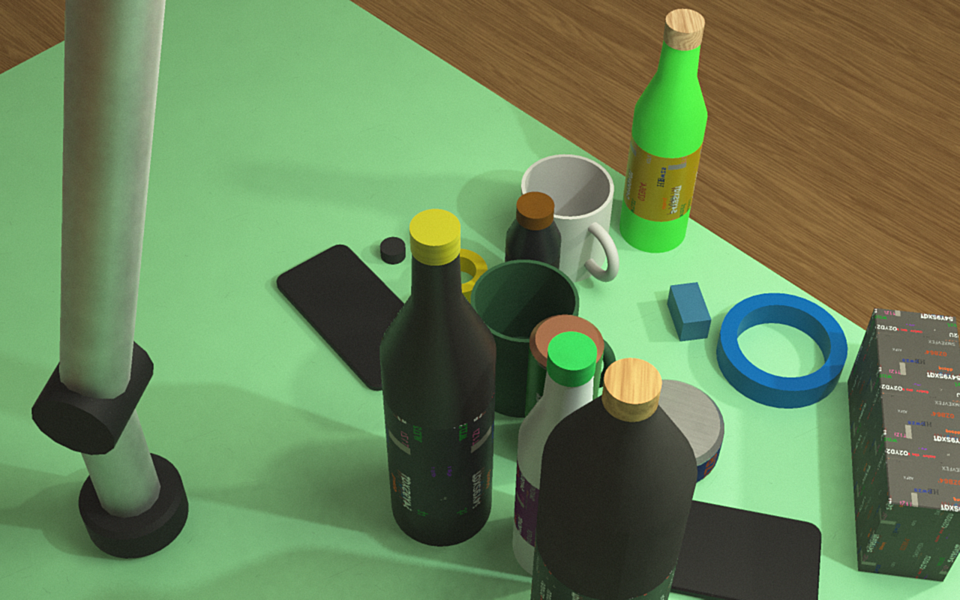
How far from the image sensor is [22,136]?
125.8 centimetres

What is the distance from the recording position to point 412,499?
931 millimetres

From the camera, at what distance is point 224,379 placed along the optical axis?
1070 millimetres

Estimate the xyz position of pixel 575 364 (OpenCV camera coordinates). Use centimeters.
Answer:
(5.8, 3.9, 79.1)

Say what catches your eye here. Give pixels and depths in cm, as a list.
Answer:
- box (907, 445): 92.0 cm

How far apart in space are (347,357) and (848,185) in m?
1.351

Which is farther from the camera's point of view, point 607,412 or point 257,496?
point 257,496

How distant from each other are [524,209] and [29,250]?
45.4 centimetres

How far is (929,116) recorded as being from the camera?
2307mm

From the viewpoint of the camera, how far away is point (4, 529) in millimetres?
977

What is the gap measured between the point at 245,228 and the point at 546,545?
1.715ft

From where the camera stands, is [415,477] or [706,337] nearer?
[415,477]

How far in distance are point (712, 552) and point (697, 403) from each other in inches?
4.63

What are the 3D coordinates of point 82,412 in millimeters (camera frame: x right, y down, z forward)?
(-250, 71, 827)

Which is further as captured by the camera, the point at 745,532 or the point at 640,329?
the point at 640,329

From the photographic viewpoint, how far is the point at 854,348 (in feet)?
3.600

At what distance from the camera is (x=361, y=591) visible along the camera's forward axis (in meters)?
0.947

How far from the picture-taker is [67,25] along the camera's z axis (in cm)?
60.0
